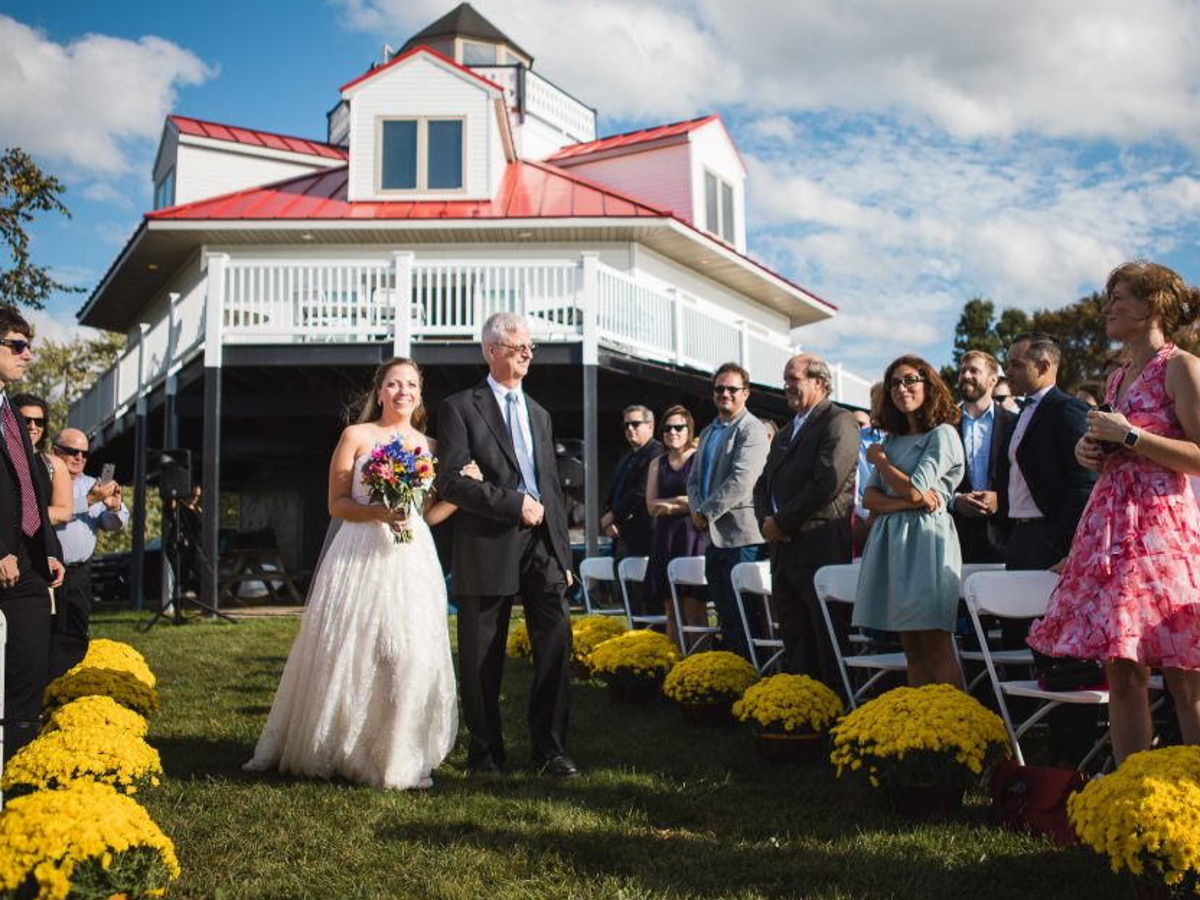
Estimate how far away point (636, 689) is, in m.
7.723
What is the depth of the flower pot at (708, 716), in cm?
668.0
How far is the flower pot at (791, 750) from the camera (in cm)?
557.0
